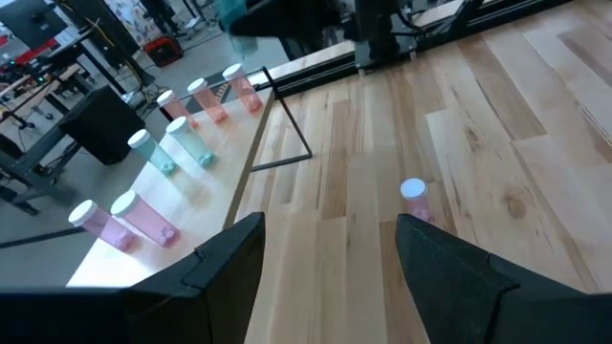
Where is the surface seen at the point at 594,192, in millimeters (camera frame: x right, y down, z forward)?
(295, 19, 316)

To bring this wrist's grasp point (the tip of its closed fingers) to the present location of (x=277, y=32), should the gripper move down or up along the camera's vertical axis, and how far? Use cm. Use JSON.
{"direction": "up", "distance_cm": 14.8}

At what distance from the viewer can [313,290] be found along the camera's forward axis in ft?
1.223

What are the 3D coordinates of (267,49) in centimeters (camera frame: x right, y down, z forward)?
(-47.6, -146.4, 360.6)

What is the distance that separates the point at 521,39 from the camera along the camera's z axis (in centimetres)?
52.7

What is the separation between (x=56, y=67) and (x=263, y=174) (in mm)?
4086

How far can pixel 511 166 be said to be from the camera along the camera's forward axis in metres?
0.375

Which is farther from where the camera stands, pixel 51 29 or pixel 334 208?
pixel 51 29

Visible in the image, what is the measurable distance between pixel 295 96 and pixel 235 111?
11.87 inches

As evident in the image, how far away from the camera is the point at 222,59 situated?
3.866 metres

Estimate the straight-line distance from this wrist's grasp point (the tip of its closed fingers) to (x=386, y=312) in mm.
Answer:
256

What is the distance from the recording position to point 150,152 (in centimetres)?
38.9

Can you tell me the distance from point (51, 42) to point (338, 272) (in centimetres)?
462.5

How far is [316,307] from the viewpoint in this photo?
0.358 m

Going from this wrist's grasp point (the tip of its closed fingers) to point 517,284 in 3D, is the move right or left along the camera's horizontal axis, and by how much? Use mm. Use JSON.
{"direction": "right", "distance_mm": 31}

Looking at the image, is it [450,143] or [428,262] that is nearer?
[428,262]

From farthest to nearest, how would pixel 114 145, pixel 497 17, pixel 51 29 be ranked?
pixel 51 29
pixel 114 145
pixel 497 17

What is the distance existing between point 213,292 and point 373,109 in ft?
1.792

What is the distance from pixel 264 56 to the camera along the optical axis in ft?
11.379

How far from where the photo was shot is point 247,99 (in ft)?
1.368

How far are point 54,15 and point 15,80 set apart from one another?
3.231ft

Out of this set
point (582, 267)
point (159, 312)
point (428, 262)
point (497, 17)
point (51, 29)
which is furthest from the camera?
point (51, 29)

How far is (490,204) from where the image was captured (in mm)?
354

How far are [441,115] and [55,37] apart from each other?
4.620 meters

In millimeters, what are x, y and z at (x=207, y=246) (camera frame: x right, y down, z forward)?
(-25, 18, 77)

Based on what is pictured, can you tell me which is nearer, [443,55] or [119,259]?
[119,259]

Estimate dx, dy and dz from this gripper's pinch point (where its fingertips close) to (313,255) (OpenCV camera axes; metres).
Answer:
(-0.003, 0.088, 0.299)
